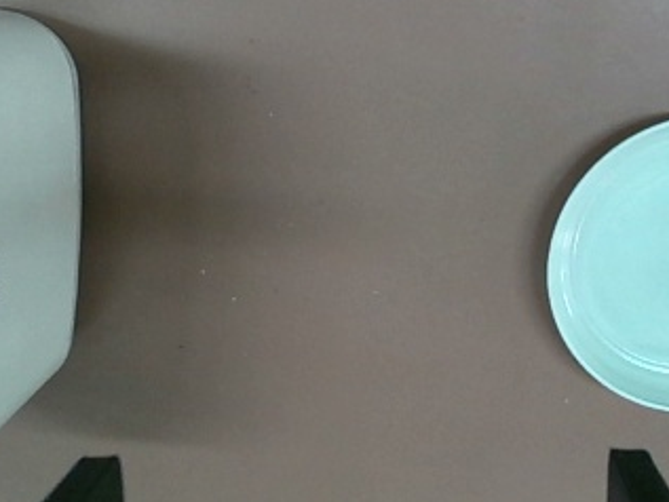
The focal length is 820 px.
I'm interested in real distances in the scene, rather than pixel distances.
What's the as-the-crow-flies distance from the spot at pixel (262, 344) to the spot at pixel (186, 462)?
4.2 in
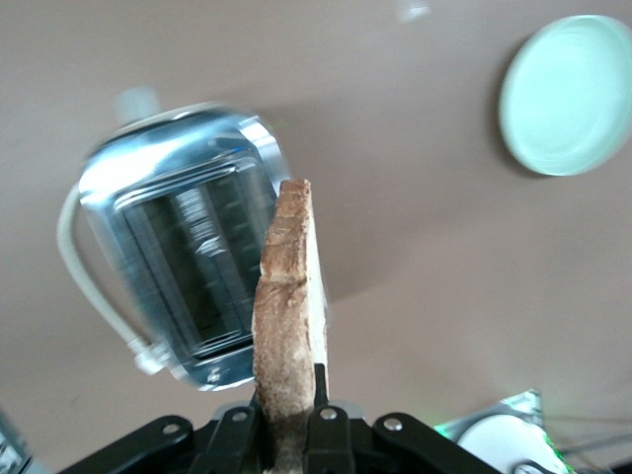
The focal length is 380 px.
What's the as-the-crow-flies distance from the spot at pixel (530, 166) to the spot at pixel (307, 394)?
20.5 in
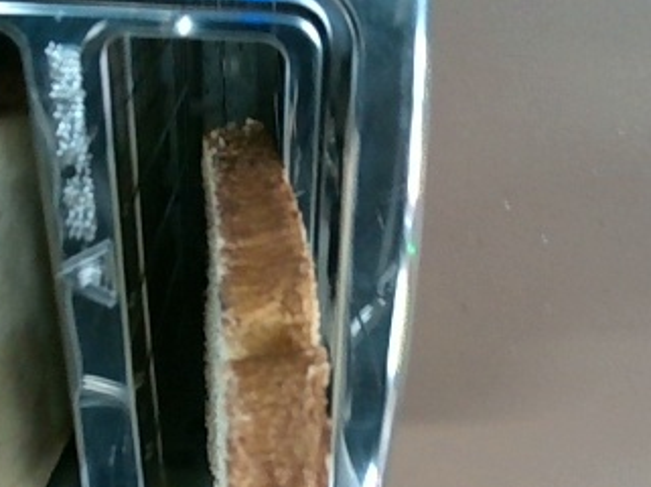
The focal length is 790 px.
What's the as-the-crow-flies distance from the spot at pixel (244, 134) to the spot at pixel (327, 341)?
2.3 in
